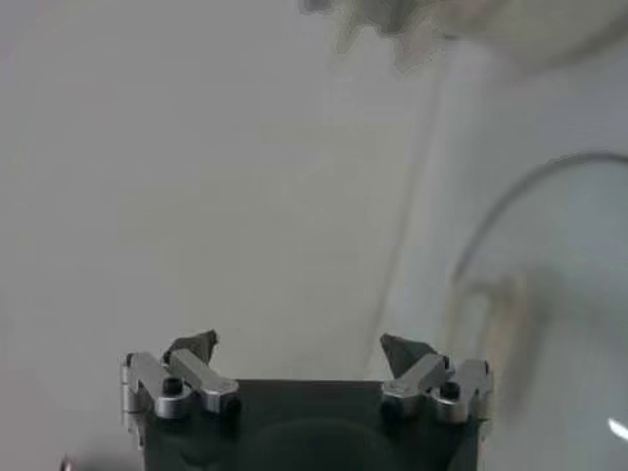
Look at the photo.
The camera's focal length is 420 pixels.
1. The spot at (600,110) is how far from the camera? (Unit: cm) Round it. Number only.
31
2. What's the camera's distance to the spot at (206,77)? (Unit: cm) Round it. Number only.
64
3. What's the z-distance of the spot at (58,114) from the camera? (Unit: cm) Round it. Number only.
61
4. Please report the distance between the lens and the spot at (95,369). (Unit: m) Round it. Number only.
0.66
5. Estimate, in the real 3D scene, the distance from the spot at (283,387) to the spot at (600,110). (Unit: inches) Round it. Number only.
12
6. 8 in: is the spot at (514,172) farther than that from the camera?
Yes
